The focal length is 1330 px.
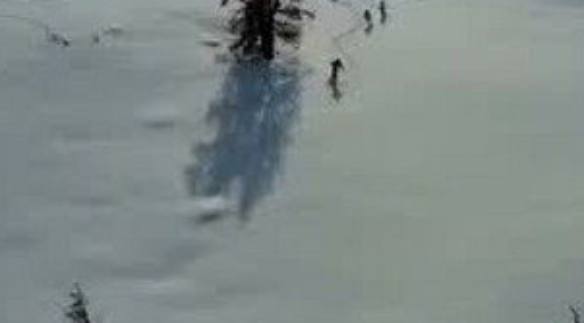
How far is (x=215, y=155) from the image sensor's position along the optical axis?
5667 cm

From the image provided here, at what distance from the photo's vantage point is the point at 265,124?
59.6 m

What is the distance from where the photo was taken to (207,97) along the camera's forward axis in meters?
63.4

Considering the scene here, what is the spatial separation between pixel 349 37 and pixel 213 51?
7735 mm

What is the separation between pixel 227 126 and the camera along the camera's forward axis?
5969 cm

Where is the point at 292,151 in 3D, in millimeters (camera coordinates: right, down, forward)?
(47, -408, 56727)

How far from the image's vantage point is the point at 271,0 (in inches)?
2614

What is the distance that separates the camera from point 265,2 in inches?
2598

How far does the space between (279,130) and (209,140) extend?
10.1 feet

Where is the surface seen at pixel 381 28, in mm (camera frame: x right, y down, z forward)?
(5124, -7613, 76219)

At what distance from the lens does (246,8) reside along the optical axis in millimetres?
66707

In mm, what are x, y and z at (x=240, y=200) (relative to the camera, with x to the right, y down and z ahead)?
(-1977, 1505, 52217)

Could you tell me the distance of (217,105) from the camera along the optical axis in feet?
204

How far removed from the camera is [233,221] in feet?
165

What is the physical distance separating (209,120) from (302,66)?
27.1ft
